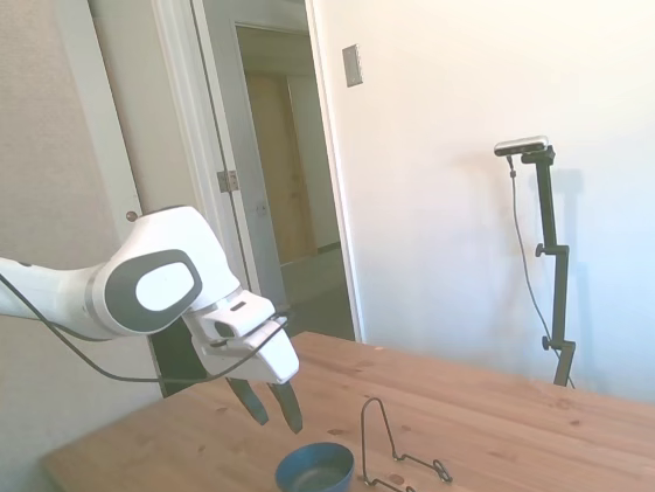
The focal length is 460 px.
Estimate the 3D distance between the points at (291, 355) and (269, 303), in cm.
7.4
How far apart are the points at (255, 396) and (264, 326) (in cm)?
17.6
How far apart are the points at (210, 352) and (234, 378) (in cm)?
5.2
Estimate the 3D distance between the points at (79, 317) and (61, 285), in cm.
5.0
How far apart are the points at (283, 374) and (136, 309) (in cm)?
19.0
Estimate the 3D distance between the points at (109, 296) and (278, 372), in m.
0.21
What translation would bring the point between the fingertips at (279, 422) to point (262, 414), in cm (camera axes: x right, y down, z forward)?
-3.2, -0.5, 2.4
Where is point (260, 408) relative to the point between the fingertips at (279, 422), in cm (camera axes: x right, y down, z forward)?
-3.4, -1.5, 2.3
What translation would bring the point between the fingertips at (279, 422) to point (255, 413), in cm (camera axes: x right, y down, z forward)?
-4.1, -1.0, 1.5
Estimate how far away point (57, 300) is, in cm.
54.4
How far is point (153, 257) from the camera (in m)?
0.52
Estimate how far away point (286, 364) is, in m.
0.59
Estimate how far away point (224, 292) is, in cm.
59.7
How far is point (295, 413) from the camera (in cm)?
65.5
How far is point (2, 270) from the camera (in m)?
0.50
